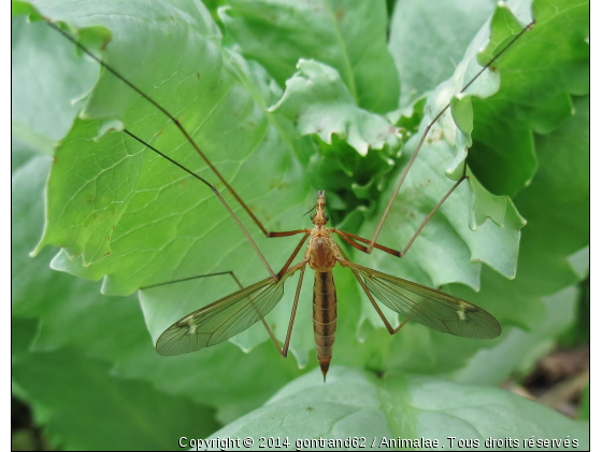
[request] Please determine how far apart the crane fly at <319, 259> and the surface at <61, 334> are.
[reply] 4 centimeters
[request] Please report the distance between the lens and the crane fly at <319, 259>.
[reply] 11 centimeters
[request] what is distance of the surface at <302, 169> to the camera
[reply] 12 centimeters
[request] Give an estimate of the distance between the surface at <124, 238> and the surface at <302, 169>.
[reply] 3 centimeters
